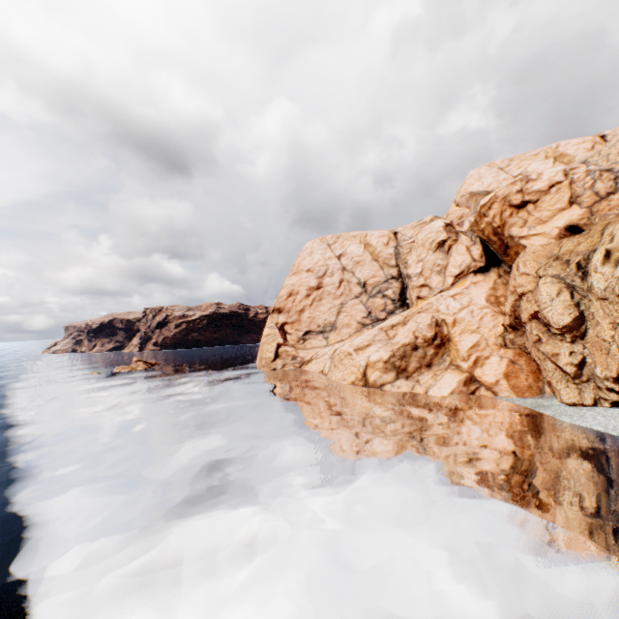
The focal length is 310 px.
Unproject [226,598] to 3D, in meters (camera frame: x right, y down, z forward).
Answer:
(-2.63, 9.20, 9.86)

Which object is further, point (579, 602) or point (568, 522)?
point (568, 522)

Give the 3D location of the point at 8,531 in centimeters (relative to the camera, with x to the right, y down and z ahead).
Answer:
(-1342, 988, 1378)

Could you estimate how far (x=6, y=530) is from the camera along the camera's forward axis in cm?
1386

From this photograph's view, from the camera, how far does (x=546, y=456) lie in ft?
57.7

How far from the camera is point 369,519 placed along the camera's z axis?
1316 cm

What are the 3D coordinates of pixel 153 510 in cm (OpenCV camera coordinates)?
(-743, 954, 1472)

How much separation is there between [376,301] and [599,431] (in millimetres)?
41775

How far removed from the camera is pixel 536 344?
26656 millimetres

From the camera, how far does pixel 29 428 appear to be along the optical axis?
28.4 meters

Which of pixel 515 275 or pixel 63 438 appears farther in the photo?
pixel 515 275

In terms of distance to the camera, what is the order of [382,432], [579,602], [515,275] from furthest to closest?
[515,275]
[382,432]
[579,602]

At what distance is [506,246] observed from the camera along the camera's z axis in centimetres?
4125

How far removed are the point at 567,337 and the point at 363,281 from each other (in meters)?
41.3

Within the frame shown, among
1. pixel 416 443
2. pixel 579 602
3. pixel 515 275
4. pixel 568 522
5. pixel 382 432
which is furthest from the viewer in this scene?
pixel 515 275

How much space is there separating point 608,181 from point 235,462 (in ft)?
159

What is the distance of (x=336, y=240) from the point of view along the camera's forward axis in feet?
236

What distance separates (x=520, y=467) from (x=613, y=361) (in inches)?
472

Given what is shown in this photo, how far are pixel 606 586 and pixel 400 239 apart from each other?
5751 cm

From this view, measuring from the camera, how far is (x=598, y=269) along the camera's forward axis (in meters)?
23.3

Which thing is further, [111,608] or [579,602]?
[111,608]

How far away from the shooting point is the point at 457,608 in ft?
29.8

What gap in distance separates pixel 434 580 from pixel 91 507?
51.6ft
